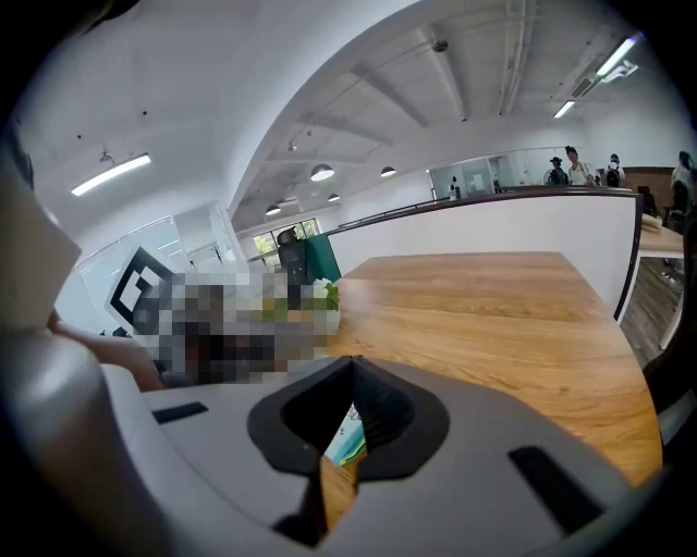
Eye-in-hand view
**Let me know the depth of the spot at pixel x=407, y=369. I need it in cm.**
8.5 cm

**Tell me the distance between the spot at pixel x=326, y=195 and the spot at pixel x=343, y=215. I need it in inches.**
42.3 in

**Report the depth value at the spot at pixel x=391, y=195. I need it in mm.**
5534 mm

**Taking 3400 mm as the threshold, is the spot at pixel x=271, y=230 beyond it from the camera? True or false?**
True

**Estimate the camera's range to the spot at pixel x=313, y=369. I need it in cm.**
8.6 cm

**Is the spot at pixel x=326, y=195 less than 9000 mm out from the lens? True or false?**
True

